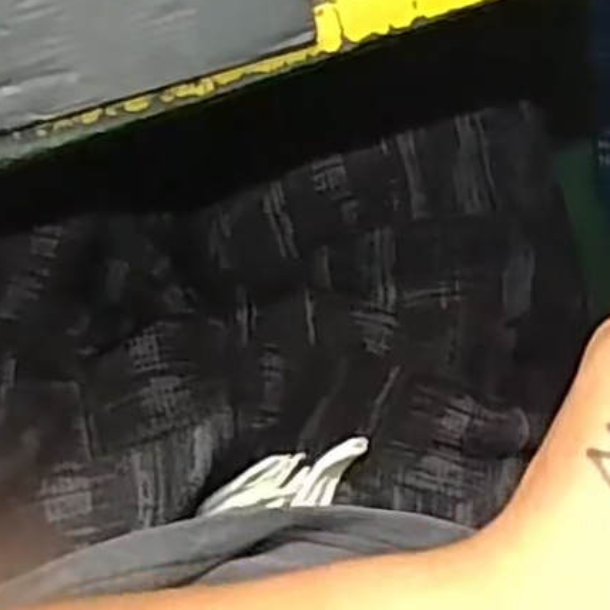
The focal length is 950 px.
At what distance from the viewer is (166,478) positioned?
1.116 ft

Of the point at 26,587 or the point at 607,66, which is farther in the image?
the point at 607,66

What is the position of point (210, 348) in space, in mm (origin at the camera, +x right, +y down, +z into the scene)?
(-35, 16, 356)

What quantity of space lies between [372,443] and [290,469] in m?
0.04

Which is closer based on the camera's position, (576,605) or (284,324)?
(576,605)

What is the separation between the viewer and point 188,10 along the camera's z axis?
0.703 ft

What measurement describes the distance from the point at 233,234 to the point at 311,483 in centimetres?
12.3

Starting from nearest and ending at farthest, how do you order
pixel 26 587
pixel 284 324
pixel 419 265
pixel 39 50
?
pixel 39 50, pixel 26 587, pixel 284 324, pixel 419 265

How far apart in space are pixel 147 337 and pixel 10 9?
0.542ft

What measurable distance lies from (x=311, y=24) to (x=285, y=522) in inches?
7.40

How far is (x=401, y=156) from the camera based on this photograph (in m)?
0.41

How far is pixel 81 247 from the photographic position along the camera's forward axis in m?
0.35

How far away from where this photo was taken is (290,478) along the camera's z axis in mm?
368

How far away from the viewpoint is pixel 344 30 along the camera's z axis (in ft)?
0.74

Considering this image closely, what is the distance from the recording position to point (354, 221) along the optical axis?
0.41 metres

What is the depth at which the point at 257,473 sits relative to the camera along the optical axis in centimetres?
36.7

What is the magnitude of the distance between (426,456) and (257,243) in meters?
0.12

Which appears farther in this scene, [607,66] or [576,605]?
[607,66]

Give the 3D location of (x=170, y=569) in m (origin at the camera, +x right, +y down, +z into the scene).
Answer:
(-0.045, 0.086, 0.325)

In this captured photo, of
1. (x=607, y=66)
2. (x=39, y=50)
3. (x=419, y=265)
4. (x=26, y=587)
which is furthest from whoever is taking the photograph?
(x=607, y=66)

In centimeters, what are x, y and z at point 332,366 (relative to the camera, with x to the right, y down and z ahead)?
(1.0, 2.2, 36.2)

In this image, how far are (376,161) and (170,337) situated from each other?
4.99 inches

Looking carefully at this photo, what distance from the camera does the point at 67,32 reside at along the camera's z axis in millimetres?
214
